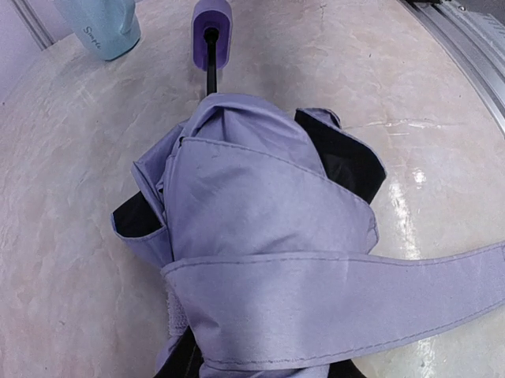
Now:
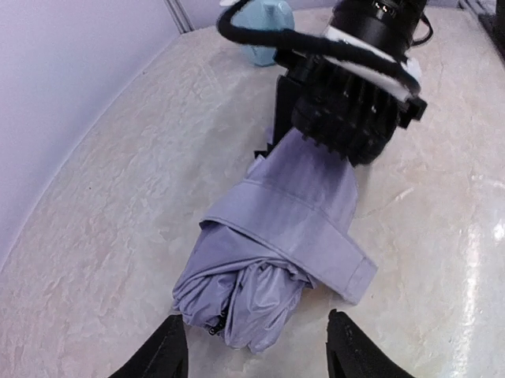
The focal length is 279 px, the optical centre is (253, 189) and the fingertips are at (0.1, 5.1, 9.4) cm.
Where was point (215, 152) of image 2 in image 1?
[59, 177]
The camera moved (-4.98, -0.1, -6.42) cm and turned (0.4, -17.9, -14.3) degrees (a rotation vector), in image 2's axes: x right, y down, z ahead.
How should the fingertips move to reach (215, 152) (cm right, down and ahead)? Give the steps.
Match in image 1: (59, 177)
Lens distortion: too large to triangulate
Depth by eye ≈ 30.7 cm
Right of the camera = (x − centre x) × depth / focal length = (215 − 253) × 30.7 / 279 = -4.2 cm
Down from the camera = (y − centre y) × depth / focal length = (152 − 189) × 30.7 / 279 = -4.1 cm
From the fingertips = (right, down, depth) − fingertips = (-4.2, -4.1, 30.7) − (0.1, 5.1, 9.4) = (-4.3, -9.2, 21.3) cm
Is that point where the fingertips would close? no
